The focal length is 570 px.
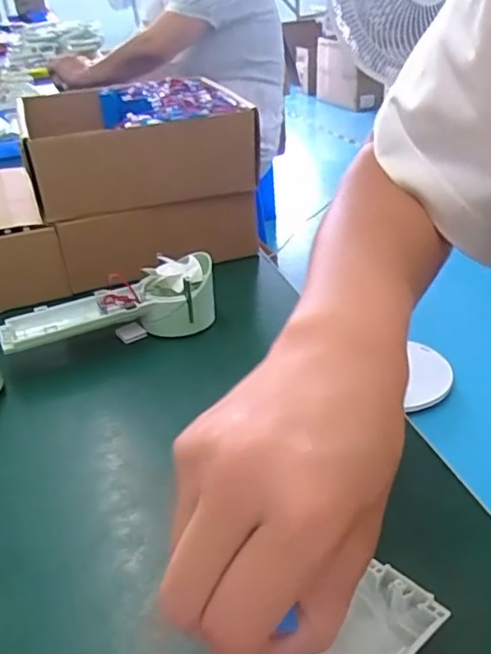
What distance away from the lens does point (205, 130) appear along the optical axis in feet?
1.710

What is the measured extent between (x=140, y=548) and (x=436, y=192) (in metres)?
0.246

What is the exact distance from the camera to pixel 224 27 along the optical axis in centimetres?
163.1

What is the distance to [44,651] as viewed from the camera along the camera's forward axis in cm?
23.8

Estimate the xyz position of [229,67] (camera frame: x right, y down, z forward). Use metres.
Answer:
(-0.049, -0.701, 1.671)

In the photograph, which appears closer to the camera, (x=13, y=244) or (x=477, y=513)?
(x=477, y=513)

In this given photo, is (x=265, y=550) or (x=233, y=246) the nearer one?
(x=265, y=550)

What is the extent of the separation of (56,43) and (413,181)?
2590 millimetres

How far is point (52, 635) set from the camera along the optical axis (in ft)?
0.800

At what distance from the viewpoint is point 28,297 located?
0.549 m

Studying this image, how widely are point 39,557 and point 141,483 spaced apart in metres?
0.070

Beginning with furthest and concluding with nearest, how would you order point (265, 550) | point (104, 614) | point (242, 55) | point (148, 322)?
1. point (242, 55)
2. point (148, 322)
3. point (104, 614)
4. point (265, 550)

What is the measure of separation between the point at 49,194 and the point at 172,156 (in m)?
0.111

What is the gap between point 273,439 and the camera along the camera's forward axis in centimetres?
17.4

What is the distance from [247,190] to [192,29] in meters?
1.233

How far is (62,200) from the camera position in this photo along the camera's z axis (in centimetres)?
50.5

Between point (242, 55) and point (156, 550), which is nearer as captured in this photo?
point (156, 550)

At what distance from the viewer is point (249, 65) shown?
172.5cm

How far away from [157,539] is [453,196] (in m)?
0.240

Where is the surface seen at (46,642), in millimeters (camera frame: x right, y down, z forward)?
(-90, 143, 241)

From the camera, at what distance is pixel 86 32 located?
8.480 feet

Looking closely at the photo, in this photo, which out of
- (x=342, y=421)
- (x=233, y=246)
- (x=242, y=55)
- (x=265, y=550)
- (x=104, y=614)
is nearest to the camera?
(x=265, y=550)

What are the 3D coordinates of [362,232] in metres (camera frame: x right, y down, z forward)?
(0.064, -0.051, 0.332)
